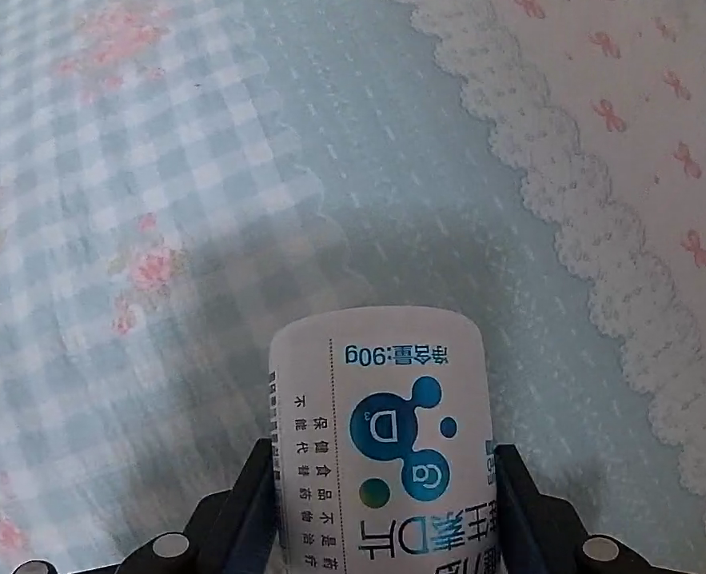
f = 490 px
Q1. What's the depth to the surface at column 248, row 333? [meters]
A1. I'd say 0.13 m.

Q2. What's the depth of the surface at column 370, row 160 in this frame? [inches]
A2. Somewhere near 6 in.

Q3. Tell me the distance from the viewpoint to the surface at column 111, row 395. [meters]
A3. About 0.12 m from the camera.

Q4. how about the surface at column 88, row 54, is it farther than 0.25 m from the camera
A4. nope

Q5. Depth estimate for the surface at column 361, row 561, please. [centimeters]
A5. That's 9 cm.

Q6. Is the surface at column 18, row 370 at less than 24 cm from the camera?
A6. yep

